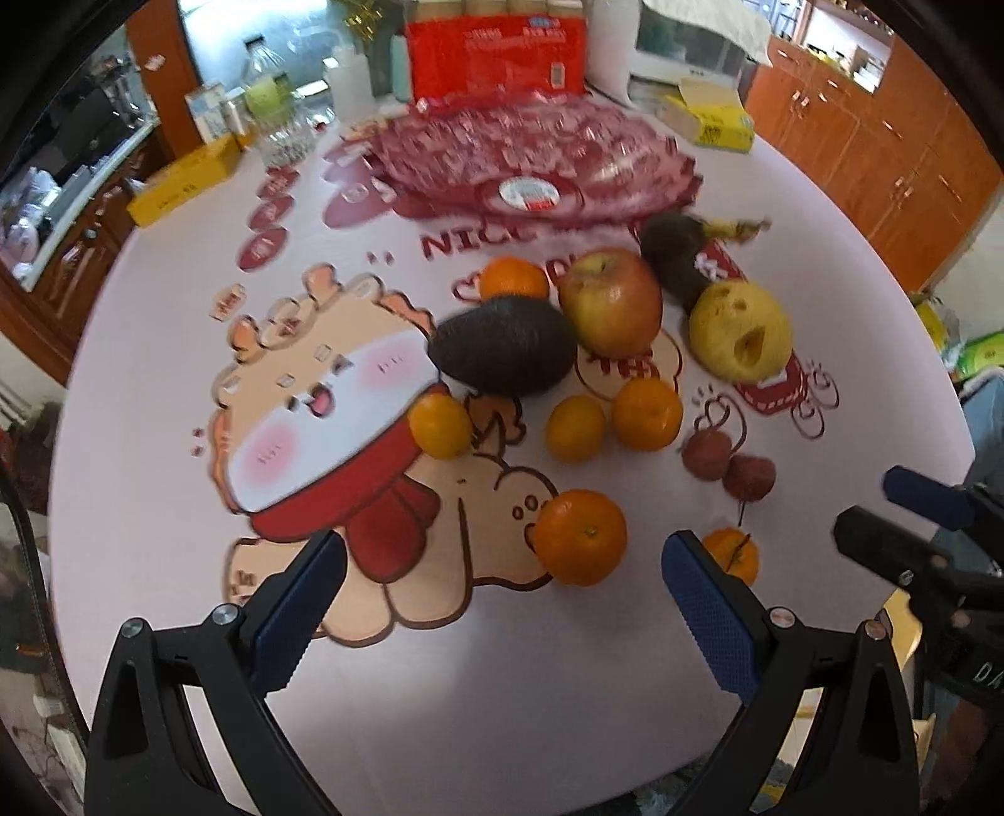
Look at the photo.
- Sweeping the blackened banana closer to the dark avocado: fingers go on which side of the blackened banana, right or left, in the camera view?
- right
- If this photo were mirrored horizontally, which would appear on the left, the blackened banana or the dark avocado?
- the blackened banana
